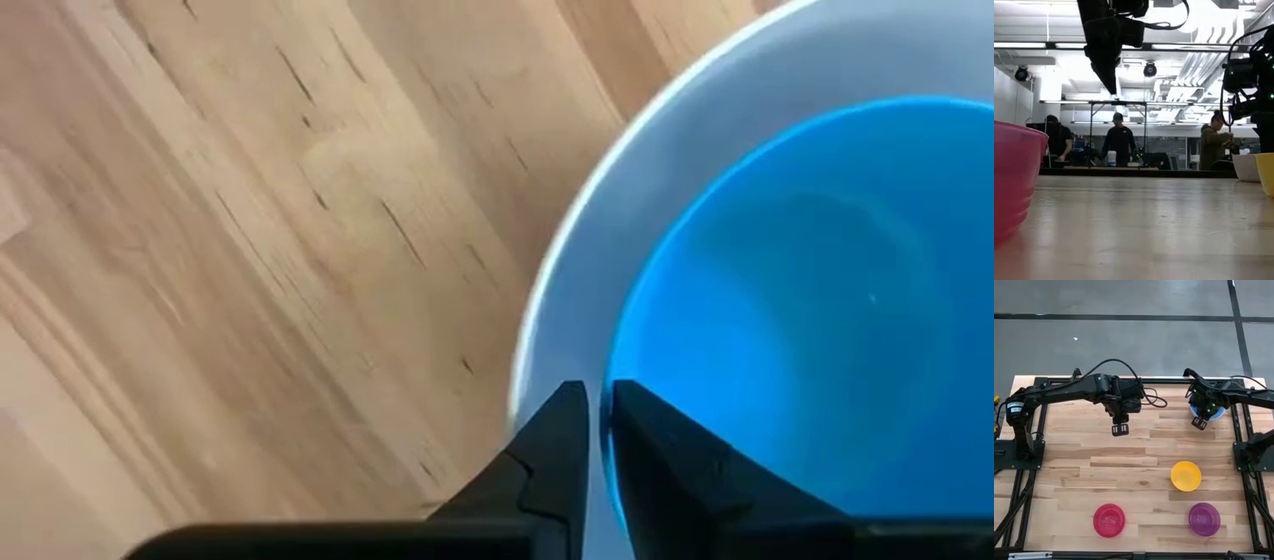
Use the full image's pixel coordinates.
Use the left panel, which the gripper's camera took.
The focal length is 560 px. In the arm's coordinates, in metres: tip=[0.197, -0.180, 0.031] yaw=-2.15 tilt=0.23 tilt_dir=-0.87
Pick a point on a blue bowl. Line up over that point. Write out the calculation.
Blue bowl: pixel (815, 305)
Going straight down, the gripper lands at: (575, 350)
Gap right in the image ≈ 0.064 m
Gap up in the image ≈ 0.014 m
Image right, in the arm's axes = (cos(yaw), sin(yaw)) = (cos(-2.15), sin(-2.15)) = (-0.547, -0.837)
Image up, in the arm's axes = (-sin(yaw), cos(yaw)) = (0.837, -0.547)
Move = gap right · image right + gap up · image up = 0.064 · (-0.547, -0.837) + 0.014 · (0.837, -0.547) = (-0.023, -0.061) m
New position = tip + move = (0.197, -0.180) + (-0.023, -0.061) = (0.174, -0.241) m
Distance to move = √((-0.023)² + (-0.061)²) = 0.065 m
Lined up to begin with (within 0.02 m)? 0.065 ≥ 0.02, so no
